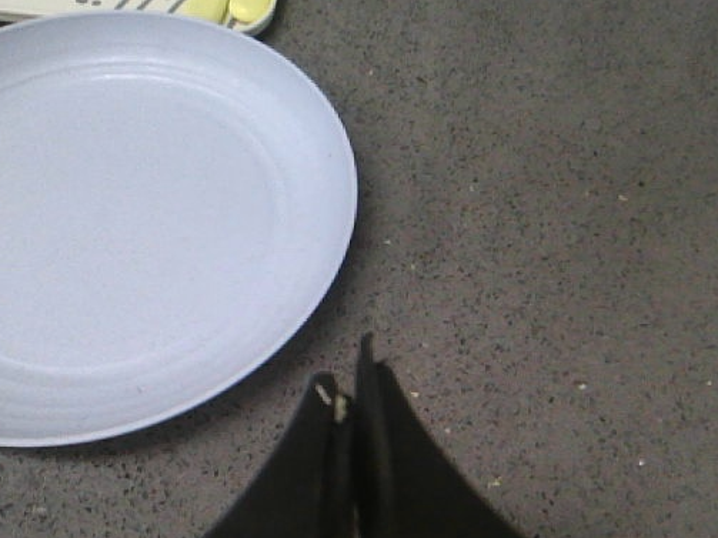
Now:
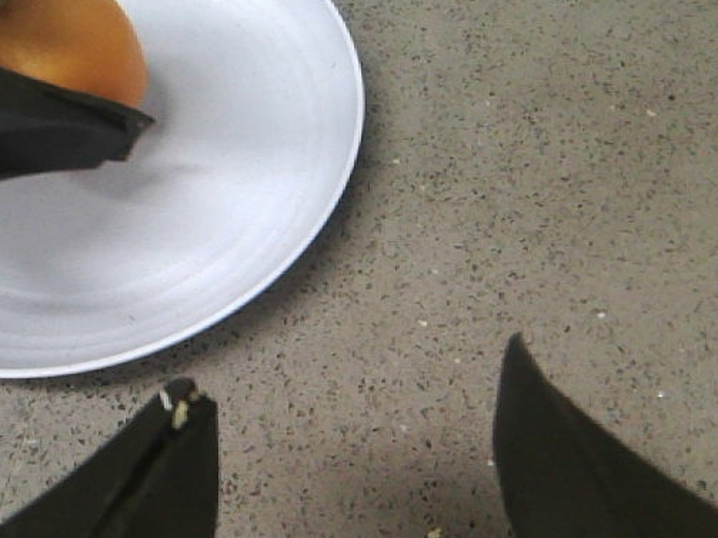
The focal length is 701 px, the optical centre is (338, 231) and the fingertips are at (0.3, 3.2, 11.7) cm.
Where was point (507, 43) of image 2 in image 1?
[488, 135]
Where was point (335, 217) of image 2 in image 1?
[331, 294]
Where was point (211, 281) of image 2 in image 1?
[214, 355]
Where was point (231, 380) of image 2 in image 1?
[232, 450]
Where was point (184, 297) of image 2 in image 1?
[189, 370]
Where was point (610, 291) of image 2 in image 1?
[590, 364]
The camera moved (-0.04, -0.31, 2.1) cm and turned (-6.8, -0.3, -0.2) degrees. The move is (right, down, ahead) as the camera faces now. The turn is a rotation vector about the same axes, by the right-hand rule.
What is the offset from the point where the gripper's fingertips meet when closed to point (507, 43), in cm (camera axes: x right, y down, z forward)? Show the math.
Same point in image 1: (488, 135)
Lens distortion: small
Without the rotation = (488, 135) rotated by (6.8, 0.3, 0.2) degrees = (496, 49)
Disparity in x = 496 - 507 = -11 px
Pixels from centre = 496 - 338 = 158 px
Depth = (focal length · move right - pixels from centre · move ahead) / disparity = (701 · (-0.04) - 158 · 2.1) / (-11) = (-28.04 - 331.8) / (-11) = -359.84 / (-11) = 32.7 cm
Right of the camera = (x - centre x) · depth / focal length = (507 - 338) · 32.7 / 701 = 7.9 cm
Down from the camera = (y - centre y) · depth / focal length = (43 - 231) · 32.7 / 701 = -8.8 cm
Offset = (right, down, depth) - fingertips = (7.9, -8.8, 32.7) - (0.3, 3.2, 11.7) = (7.6, -12.0, 21.0) cm
Would the fingertips close on that exact spot? no
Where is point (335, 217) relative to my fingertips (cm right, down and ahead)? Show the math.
Same point in image 1: (331, 294)
Lens distortion: small
Without the rotation = (331, 294) rotated by (6.8, 0.3, 0.2) degrees = (335, 211)
Disparity in y = 211 - 217 = -6 px, too small to triangulate
Estimated depth ≈ 28.7 cm
Right of the camera = (x - centre x) · depth / focal length = (335 - 338) · 28.7 / 701 = -0.1 cm
Down from the camera = (y - centre y) · depth / focal length = (217 - 231) · 28.7 / 701 = -0.6 cm
Offset = (right, down, depth) - fingertips = (-0.1, -0.6, 28.7) - (0.3, 3.2, 11.7) = (-0.4, -3.8, 17.0) cm
Would the fingertips close on that exact spot? no
